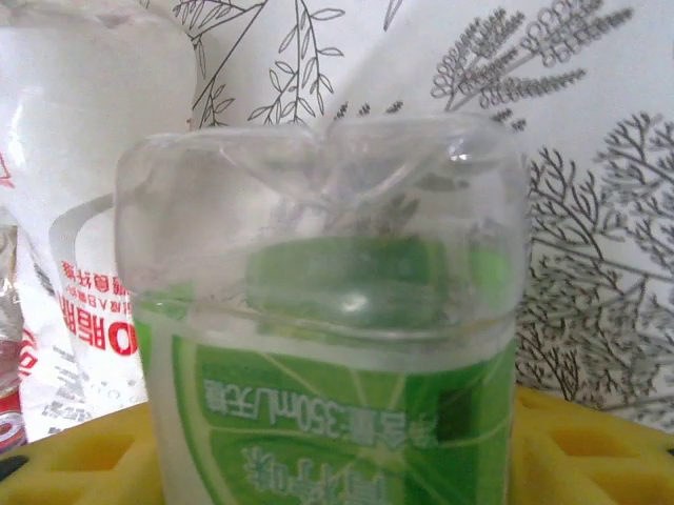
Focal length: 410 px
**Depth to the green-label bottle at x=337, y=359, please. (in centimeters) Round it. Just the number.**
6

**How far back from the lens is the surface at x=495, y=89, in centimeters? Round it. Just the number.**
8

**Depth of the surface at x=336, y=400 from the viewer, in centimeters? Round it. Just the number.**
5

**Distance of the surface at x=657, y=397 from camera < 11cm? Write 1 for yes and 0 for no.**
1

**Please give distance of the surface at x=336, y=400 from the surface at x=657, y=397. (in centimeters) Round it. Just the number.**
6

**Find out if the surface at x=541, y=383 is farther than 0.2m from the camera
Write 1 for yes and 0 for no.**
0

